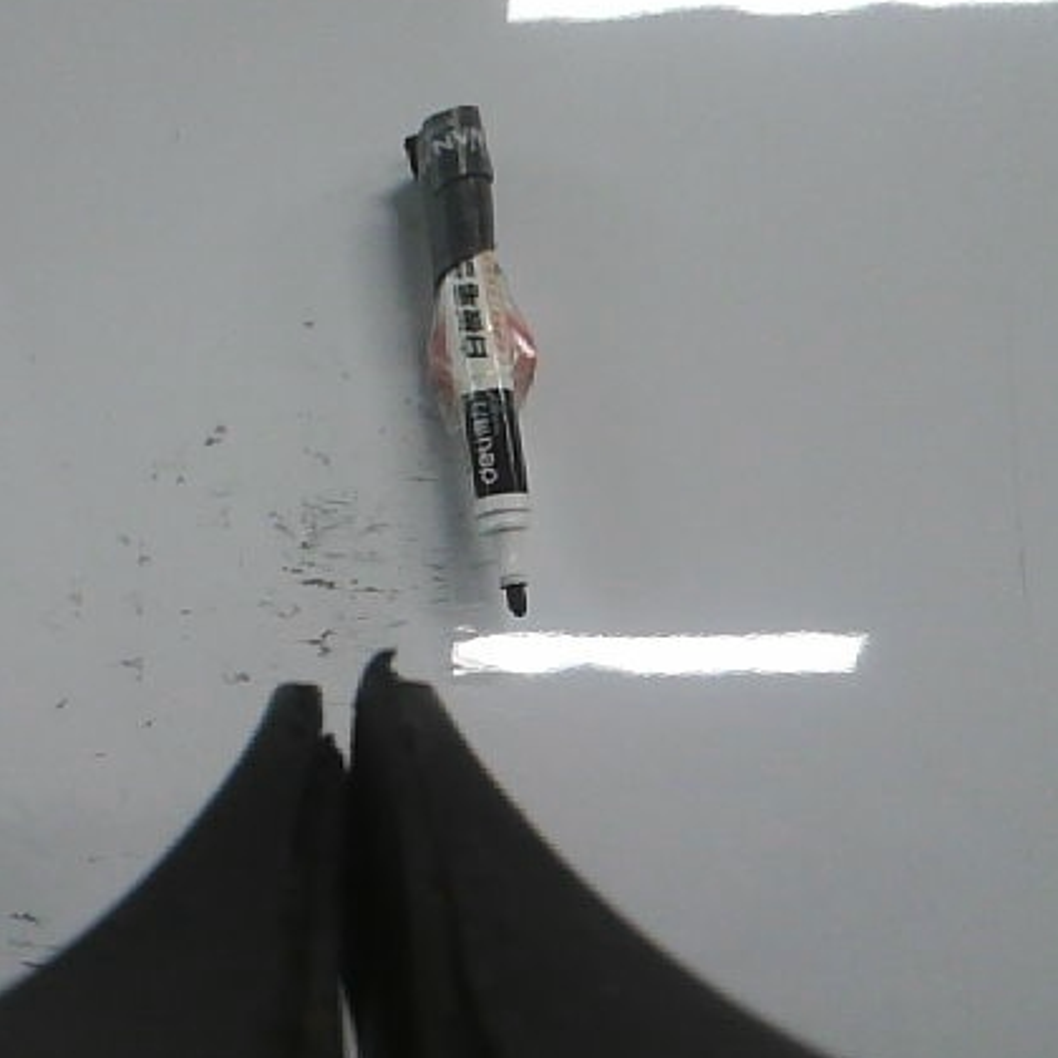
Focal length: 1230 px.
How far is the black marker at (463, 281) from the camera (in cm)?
33.9
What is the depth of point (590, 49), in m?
0.36
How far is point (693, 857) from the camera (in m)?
0.32
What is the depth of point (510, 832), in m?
0.09
